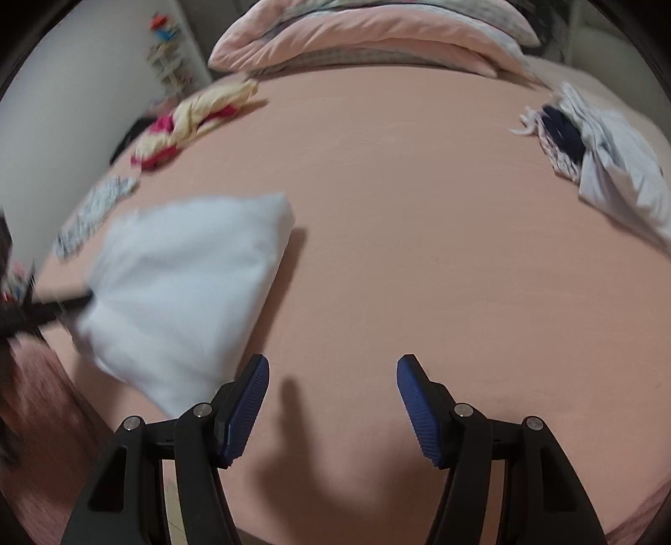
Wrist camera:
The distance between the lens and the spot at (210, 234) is 6 inches.
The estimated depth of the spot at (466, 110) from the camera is 11 inches.
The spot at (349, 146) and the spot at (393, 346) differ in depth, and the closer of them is the spot at (393, 346).
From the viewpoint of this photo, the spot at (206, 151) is 15 inches away.
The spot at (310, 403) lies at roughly 6 inches from the camera.
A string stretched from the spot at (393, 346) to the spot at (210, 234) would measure 6 inches.
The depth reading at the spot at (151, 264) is 6 inches.
